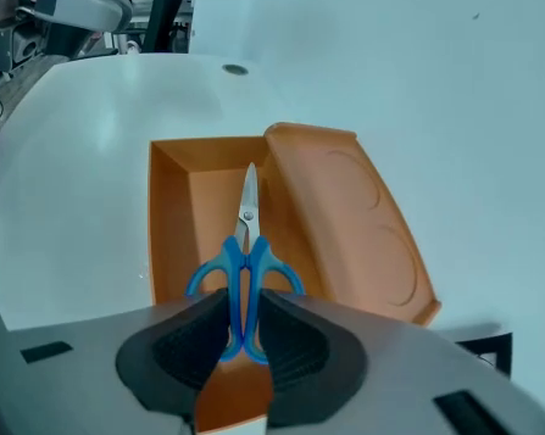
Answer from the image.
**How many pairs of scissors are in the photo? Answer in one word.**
One

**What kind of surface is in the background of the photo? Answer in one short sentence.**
It is a smooth, white tabletop.

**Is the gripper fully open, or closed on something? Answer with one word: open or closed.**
Closed

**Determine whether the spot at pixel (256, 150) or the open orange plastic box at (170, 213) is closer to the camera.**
the open orange plastic box at (170, 213)

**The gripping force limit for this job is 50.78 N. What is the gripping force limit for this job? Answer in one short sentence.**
The gripping force limit is 50.78 N.

